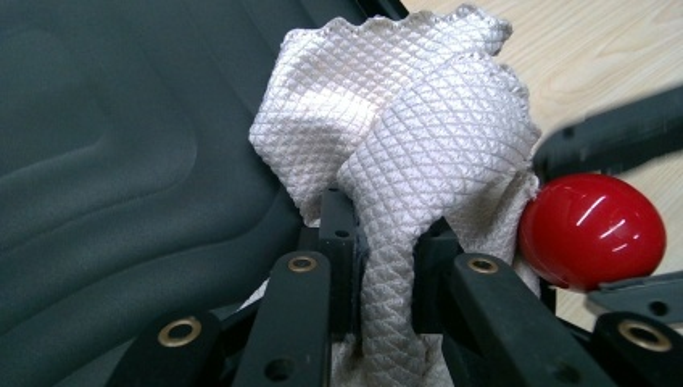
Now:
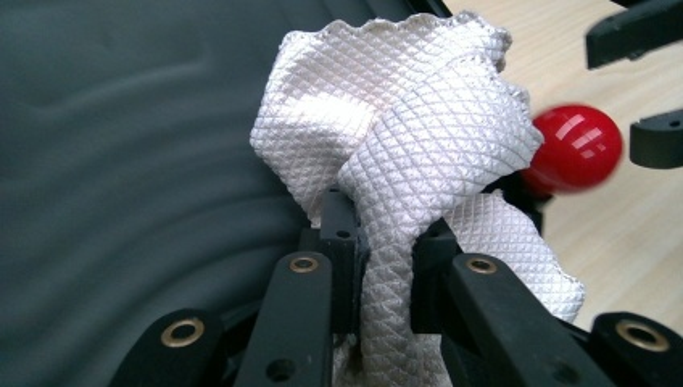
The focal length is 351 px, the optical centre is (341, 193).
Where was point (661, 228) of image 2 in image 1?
[681, 238]
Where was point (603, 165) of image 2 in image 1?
moved
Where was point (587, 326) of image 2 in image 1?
hidden
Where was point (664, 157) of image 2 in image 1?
moved
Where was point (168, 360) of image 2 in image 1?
on the gripper
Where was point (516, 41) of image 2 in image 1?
[508, 25]
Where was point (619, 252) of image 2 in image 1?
hidden
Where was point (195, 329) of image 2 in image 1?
on the gripper
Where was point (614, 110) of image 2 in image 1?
[621, 100]
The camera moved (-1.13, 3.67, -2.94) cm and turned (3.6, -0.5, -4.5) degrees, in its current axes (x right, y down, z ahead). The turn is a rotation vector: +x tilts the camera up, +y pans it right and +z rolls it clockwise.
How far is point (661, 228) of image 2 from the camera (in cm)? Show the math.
In image 1: (681, 238)
Lens distortion: small
Without the rotation = (681, 238) rotated by (-3.6, 0.5, 4.5) degrees = (686, 288)
Disparity in y = 288 - 228 = 60 px
Pixels from centre = 288 - 193 = 95 px
Depth = (focal length * move down - pixels from centre * move ahead) / disparity = (351 * 3.67 - 95 * (-2.94)) / 60 = (1288.17 - (-279.3)) / 60 = 1567.47 / 60 = 26.1 cm
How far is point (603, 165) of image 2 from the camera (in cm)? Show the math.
In image 1: it moved, so can't triangulate
Depth: about 11.2 cm
